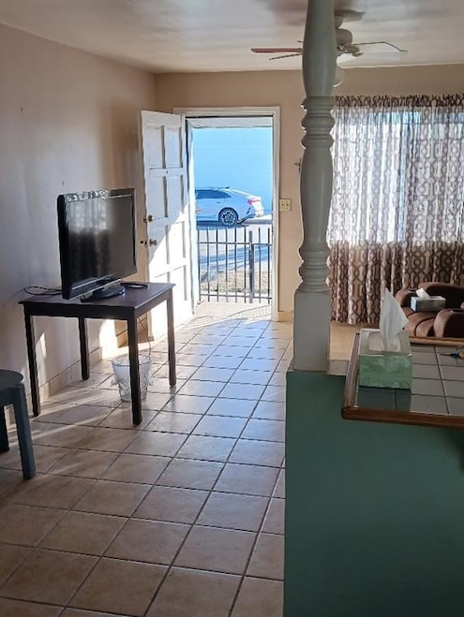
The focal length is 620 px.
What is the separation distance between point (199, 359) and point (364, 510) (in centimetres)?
339

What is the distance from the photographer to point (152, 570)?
245 centimetres

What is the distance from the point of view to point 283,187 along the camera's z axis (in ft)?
19.4

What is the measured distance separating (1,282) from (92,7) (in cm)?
163

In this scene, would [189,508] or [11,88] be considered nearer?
[189,508]

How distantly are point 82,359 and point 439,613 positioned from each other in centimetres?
338

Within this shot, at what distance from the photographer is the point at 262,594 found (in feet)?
7.52

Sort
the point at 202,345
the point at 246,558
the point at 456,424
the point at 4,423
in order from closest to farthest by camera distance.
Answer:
1. the point at 456,424
2. the point at 246,558
3. the point at 4,423
4. the point at 202,345

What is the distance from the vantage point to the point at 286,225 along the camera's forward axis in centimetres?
601

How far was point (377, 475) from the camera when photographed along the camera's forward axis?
1656mm

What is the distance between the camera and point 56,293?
159 inches

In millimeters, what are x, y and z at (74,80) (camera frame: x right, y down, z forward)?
(-1132, -1639, 4486)

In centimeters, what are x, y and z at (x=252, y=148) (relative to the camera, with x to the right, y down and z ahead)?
(37, -285, 1098)

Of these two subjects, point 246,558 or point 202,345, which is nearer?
point 246,558

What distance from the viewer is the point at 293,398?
1677mm

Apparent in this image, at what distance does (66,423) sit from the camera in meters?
3.83

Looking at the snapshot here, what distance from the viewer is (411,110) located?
5.43 meters

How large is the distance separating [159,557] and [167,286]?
2206 millimetres

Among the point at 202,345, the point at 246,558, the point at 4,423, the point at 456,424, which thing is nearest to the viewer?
the point at 456,424

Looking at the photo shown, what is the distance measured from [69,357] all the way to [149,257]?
4.15 ft

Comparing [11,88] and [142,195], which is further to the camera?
[142,195]

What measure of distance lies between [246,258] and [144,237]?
2.71m

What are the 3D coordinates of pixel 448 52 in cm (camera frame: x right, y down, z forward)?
(168, -198, 474)
